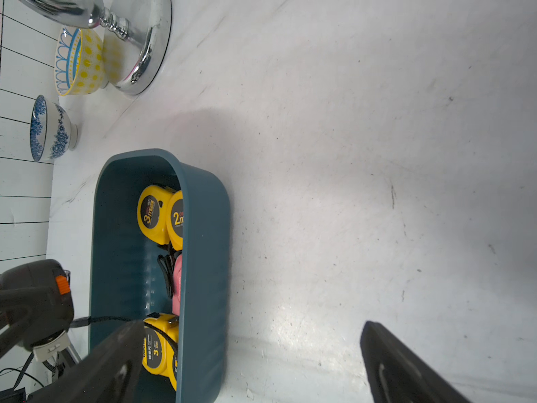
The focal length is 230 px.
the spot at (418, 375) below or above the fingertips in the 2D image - below
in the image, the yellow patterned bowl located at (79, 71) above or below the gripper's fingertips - above
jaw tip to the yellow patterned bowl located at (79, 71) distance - 427 millimeters
